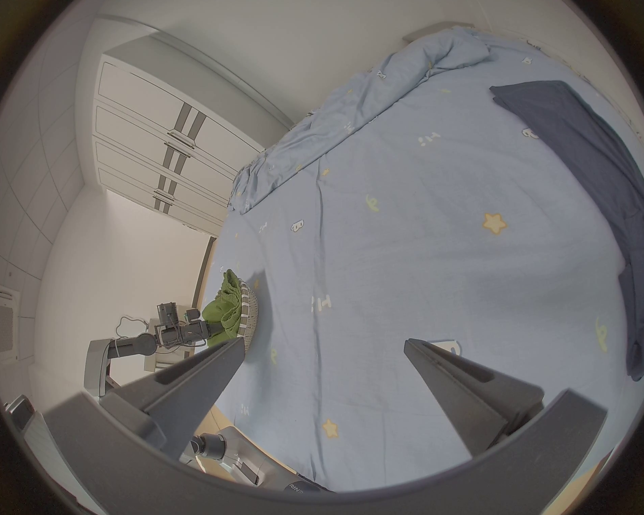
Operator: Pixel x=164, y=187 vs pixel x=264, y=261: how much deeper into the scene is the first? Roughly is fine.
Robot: 29 inches
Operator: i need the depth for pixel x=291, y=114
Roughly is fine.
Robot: 50 inches
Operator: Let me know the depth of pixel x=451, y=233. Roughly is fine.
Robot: 9 inches
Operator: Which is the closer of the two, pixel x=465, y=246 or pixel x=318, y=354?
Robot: pixel x=465, y=246
